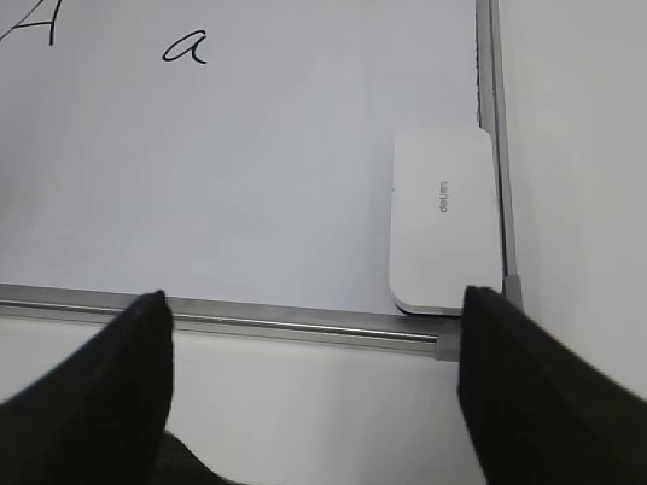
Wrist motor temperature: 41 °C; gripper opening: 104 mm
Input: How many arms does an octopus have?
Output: An octopus has eight arms.
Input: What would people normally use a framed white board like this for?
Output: It is normally used for writing or drawing with markers that can be wiped off.
Input: The board seen at 232,177 is how far from the camera?
Output: 42.4 cm
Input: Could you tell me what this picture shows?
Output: A whiteboard with a metal frame and some black handwriting, with a white rectangular block near its lower right corner and two dark gripper fingers in front.
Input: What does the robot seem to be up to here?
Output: Probably wiping a whiteboard clean.
Input: From the camera, how far is the spot at 363,144?
Output: 42.9 cm
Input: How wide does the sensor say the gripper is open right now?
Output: The gripper opening reads 104 mm.
